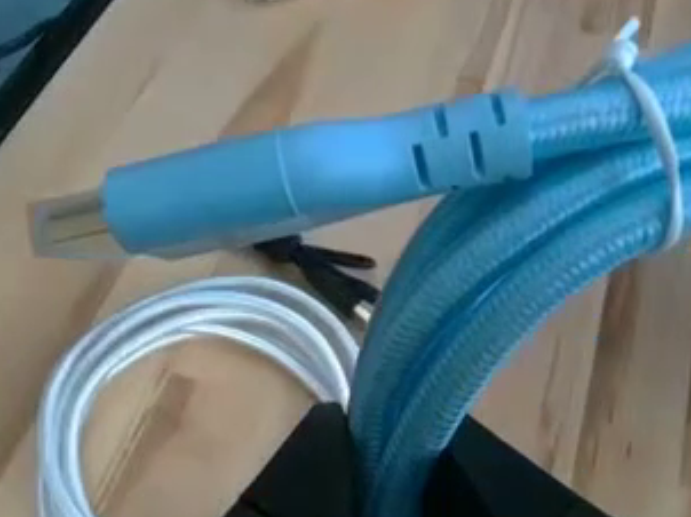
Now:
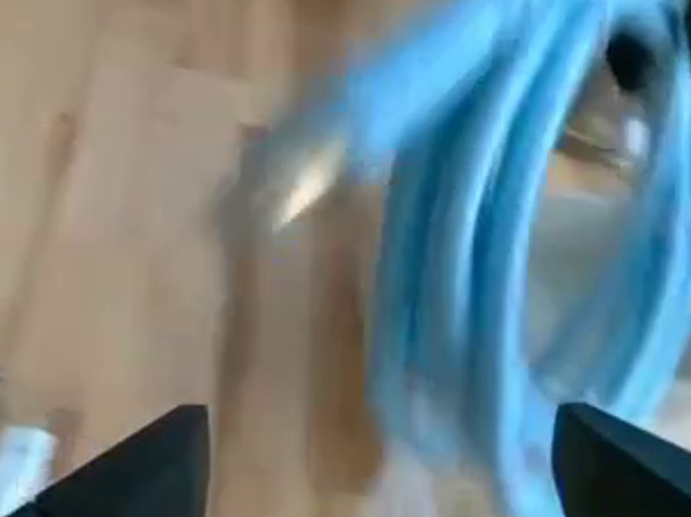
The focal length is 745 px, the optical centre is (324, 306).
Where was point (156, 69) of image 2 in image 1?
[558, 33]
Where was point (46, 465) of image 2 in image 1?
hidden
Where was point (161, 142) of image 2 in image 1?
hidden
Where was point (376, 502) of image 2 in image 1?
out of view
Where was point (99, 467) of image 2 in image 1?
on the gripper
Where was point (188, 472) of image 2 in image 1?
on the gripper
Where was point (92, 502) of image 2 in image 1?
on the gripper
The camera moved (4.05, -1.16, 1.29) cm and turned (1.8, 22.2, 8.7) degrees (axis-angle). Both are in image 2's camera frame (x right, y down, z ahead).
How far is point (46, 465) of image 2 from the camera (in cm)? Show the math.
In image 1: hidden, so can't triangulate
Estimated depth: about 30.7 cm
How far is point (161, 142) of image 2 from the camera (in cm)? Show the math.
In image 1: hidden, so can't triangulate
Estimated depth: about 43.0 cm
